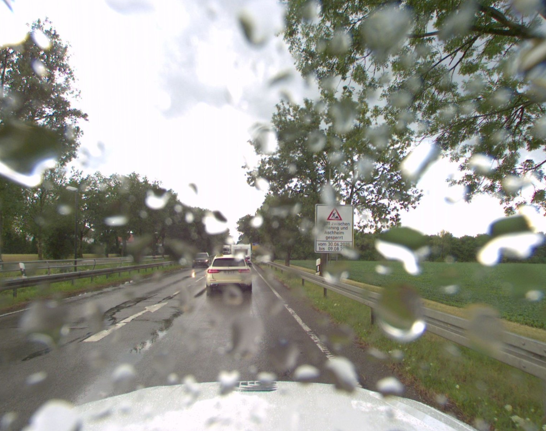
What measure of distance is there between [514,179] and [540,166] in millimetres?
701

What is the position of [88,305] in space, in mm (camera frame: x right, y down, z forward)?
(-5535, 2644, 9648)

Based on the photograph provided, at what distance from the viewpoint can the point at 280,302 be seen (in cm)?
1023

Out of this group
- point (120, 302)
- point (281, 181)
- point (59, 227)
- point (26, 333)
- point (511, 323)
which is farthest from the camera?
point (59, 227)

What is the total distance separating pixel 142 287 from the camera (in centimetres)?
1505

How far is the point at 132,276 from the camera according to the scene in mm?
20848

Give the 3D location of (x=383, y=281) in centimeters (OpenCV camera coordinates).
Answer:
(985, 608, 3188)

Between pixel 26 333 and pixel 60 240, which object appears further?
pixel 60 240

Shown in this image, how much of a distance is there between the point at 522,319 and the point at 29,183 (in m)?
42.9

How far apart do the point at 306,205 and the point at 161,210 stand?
116 ft

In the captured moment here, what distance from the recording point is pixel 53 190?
130ft

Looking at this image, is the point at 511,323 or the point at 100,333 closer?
the point at 100,333

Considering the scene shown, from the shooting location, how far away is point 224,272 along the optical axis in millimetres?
12769

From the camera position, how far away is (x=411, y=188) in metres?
22.6

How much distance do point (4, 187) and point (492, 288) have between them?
40.4m

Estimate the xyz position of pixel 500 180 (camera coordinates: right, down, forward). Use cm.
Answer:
(697, -99, 1152)

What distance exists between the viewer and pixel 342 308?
854 cm

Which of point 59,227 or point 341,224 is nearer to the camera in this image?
point 341,224

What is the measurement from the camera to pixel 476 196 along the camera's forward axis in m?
11.2

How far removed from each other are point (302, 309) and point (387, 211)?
56.0ft

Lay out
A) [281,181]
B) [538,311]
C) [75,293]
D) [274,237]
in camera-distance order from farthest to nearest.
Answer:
[274,237] → [281,181] → [538,311] → [75,293]

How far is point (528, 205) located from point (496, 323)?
15.3 feet

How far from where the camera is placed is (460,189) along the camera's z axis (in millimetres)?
10373
